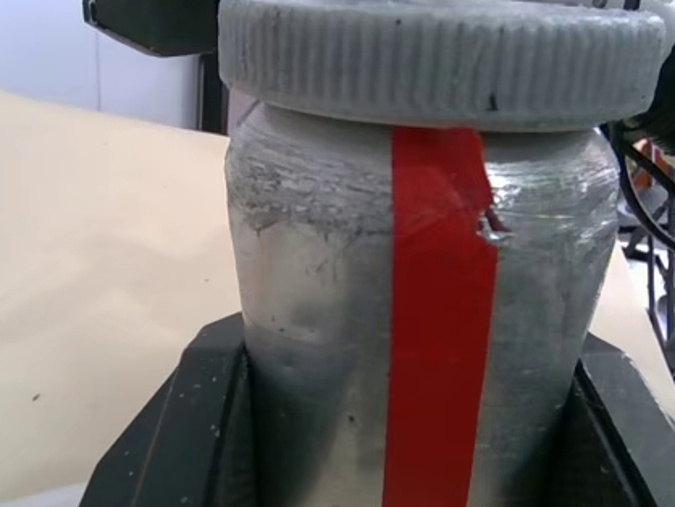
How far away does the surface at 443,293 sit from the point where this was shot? It's about 6.0 centimetres away.
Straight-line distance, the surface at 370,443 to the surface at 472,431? Roughly 1.1 centimetres.
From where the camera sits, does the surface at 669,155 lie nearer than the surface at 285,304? nope
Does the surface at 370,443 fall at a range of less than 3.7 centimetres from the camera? nope
